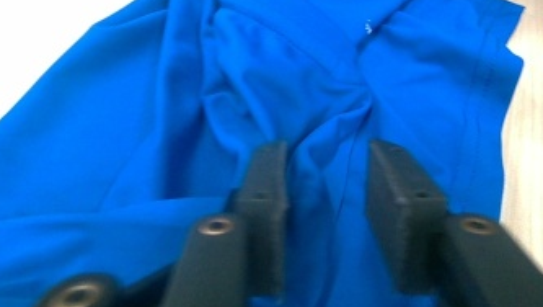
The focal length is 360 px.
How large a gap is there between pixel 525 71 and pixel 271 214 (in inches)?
7.42

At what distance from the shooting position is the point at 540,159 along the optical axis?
159 mm

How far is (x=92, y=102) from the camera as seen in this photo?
0.486ft

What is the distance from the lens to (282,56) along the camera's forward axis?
0.477ft

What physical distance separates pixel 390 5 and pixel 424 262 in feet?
0.528

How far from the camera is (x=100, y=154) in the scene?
5.18 inches

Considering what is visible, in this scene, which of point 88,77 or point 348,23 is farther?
point 348,23

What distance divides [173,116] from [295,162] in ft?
0.154

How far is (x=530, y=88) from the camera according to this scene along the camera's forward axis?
18.0cm

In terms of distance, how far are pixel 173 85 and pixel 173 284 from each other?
0.302 feet

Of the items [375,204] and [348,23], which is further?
[348,23]

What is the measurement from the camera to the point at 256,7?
6.03 inches

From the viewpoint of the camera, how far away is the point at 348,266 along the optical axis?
0.111 meters

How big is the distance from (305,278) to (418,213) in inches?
1.88

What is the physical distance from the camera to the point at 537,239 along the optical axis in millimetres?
140

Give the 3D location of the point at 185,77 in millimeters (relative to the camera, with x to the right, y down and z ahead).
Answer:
(-34, -30, 142)

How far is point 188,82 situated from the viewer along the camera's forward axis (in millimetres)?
142

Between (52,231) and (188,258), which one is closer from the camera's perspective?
(188,258)

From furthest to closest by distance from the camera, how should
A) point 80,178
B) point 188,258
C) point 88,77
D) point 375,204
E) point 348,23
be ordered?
1. point 348,23
2. point 88,77
3. point 80,178
4. point 375,204
5. point 188,258

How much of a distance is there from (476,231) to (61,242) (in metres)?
0.104

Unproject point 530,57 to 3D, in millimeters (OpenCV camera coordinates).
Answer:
(148, -55, 191)

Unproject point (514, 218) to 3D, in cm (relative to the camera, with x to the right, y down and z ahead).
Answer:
(10.3, 2.7, 14.4)

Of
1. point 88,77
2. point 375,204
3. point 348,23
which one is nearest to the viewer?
point 375,204
